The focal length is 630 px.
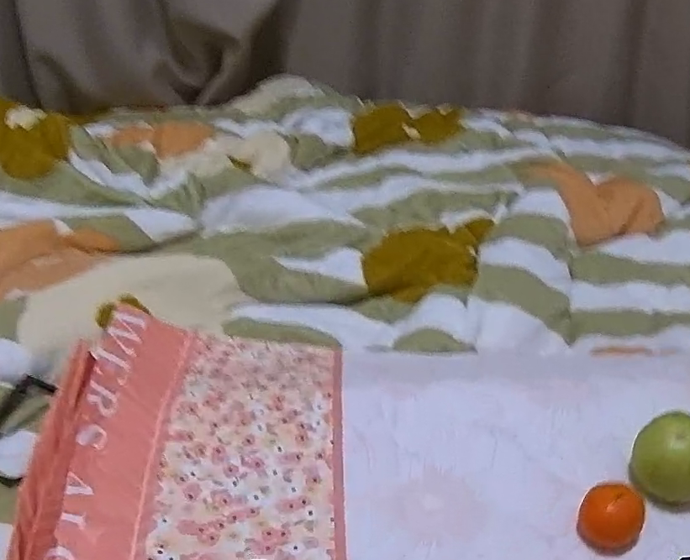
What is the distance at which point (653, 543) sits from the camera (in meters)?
0.29

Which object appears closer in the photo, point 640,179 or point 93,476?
point 93,476

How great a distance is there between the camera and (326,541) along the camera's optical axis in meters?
0.31

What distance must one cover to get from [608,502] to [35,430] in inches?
23.71

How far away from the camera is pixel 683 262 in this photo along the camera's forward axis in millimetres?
862

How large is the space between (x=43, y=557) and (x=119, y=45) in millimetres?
1193

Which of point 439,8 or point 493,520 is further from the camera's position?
point 439,8

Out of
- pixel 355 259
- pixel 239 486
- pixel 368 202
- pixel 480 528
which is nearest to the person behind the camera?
pixel 480 528

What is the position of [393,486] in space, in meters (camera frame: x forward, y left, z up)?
(0.335, -0.026, -0.114)

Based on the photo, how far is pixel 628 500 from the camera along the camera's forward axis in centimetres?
28.6

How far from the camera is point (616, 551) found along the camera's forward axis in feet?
0.96

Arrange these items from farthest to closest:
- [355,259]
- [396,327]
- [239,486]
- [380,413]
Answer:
[355,259], [396,327], [380,413], [239,486]

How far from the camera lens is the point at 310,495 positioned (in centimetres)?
33.2

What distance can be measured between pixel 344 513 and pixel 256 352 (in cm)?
17.0

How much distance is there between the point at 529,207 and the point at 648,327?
0.25 metres

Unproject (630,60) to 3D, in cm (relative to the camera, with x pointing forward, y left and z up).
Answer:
(137.7, -66.0, 57.9)

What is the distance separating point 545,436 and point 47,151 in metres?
0.91

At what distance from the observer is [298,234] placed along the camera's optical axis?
0.87 metres

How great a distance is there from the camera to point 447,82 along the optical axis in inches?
56.52

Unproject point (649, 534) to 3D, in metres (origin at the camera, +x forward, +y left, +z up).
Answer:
(0.298, -0.168, -0.138)

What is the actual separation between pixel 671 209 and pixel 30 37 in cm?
134.1

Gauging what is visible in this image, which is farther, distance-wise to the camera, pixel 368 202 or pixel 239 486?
pixel 368 202

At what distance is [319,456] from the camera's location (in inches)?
14.01
